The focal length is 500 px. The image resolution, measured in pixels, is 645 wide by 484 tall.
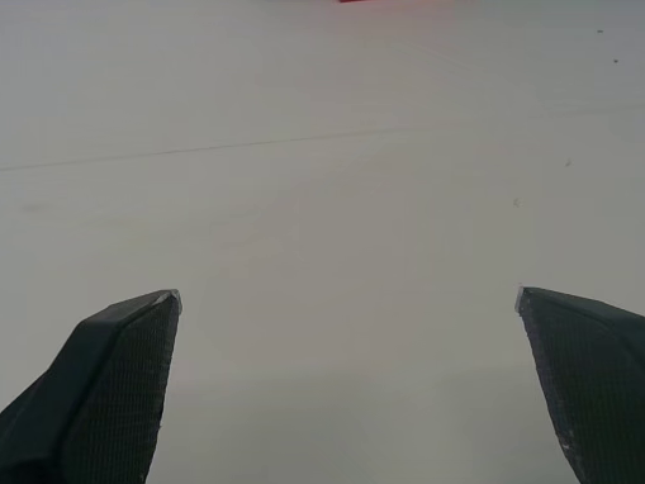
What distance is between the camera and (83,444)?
0.199 feet

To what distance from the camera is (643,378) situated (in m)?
0.068

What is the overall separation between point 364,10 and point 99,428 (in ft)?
1.495

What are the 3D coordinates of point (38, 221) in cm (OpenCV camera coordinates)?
(-13.2, -1.0, 22.8)

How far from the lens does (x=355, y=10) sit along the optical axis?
17.88 inches

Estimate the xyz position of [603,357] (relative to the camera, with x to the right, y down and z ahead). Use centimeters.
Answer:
(4.3, 1.8, 7.6)

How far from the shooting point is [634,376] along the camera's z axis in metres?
0.069

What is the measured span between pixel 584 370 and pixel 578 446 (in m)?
0.013

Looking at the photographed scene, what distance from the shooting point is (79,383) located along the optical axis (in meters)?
0.063

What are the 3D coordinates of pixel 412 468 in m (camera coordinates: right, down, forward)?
(0.021, 0.052, 0.114)

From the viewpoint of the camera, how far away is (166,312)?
93 millimetres

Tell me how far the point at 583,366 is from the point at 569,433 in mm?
12

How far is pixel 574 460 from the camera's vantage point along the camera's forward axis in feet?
0.268

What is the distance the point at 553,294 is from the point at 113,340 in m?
0.077

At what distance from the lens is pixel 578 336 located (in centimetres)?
8.3

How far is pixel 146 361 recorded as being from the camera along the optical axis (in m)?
0.082

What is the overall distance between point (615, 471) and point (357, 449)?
61 millimetres
